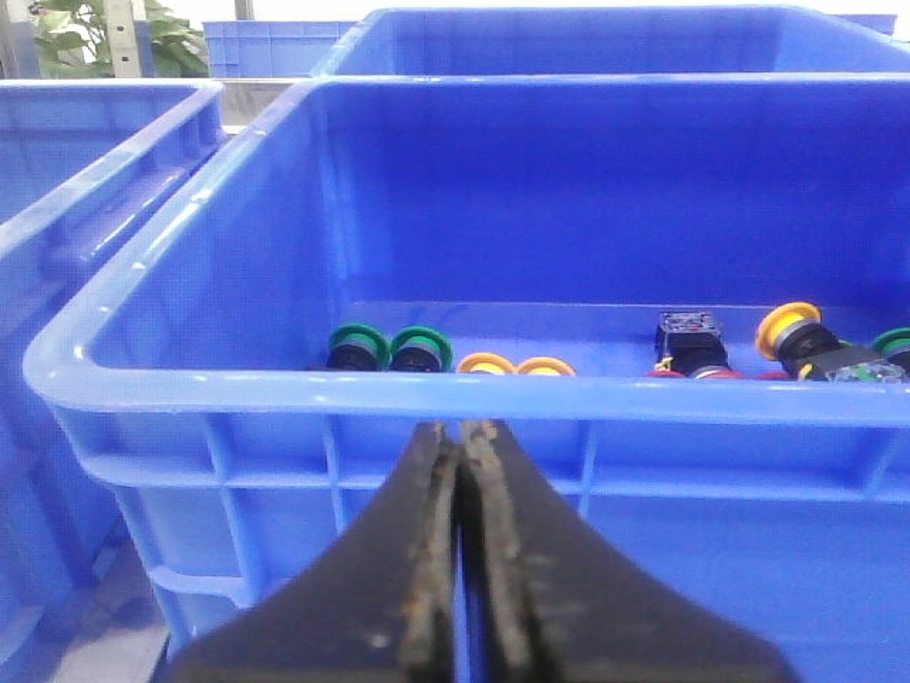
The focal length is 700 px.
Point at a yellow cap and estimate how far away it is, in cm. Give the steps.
Location: (788, 313)
Edges: (758, 348), (809, 303)
Size in pixels = √((809 − 758)² + (348 − 303)²) = 68 px
Real size ≈ 3.6 cm
Distance from the camera = focal length × real size ÷ size in pixels = 700 × 3.6 ÷ 68 = 37.1 cm
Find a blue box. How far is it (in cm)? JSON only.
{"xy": [617, 39], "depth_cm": 70.8}
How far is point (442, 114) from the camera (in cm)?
43.7
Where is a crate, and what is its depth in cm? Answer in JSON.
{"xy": [61, 124], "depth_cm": 46.2}
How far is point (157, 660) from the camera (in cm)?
27.5
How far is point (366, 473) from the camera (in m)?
0.187
